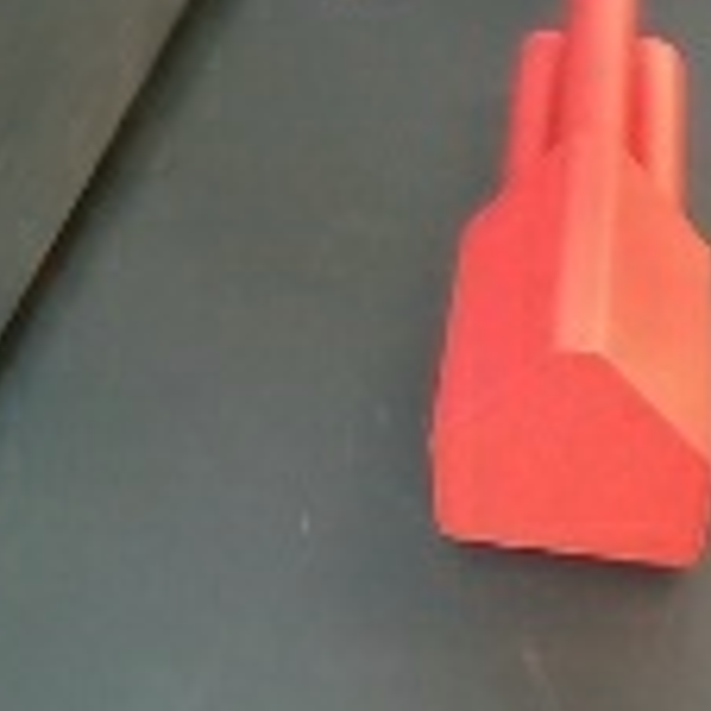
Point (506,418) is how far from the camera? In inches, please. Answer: roughly 6.8 in
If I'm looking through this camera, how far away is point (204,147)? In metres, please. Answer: roughly 0.264 m
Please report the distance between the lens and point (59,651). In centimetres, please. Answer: roughly 21.0 cm
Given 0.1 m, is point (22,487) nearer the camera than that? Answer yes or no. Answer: no
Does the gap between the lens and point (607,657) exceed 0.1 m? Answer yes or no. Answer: yes
